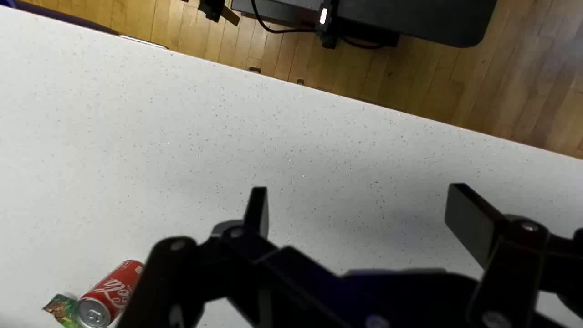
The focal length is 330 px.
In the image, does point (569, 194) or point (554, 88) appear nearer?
point (569, 194)

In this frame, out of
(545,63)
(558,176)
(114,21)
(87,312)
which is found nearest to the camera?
(558,176)

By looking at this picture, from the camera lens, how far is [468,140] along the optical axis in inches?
17.78

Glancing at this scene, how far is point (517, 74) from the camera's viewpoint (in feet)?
3.96

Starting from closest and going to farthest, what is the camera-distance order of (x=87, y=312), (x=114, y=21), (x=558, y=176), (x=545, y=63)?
(x=558, y=176) → (x=87, y=312) → (x=545, y=63) → (x=114, y=21)

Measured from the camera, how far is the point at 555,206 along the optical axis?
18.00 inches

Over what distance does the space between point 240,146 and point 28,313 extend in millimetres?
529

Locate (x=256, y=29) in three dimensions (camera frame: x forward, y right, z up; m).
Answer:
(1.280, -0.148, 0.504)

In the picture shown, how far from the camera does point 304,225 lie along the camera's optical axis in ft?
1.67

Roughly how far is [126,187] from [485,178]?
0.54m

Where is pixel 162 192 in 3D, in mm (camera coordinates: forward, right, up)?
(526, -209, -50)

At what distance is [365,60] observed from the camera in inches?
49.56

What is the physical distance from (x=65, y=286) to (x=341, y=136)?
553 millimetres

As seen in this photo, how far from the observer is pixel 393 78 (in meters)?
1.26

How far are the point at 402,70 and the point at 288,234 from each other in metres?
0.96

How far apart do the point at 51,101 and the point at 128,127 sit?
12.9 centimetres

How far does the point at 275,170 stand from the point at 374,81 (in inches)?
35.54

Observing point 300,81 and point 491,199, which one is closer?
point 491,199

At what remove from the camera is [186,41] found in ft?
4.33

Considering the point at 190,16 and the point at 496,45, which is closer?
the point at 496,45

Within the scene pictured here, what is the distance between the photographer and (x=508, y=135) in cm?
125.9

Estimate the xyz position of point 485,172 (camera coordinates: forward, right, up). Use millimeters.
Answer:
(459, 264, -17)

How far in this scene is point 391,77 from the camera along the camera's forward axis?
1.26 meters
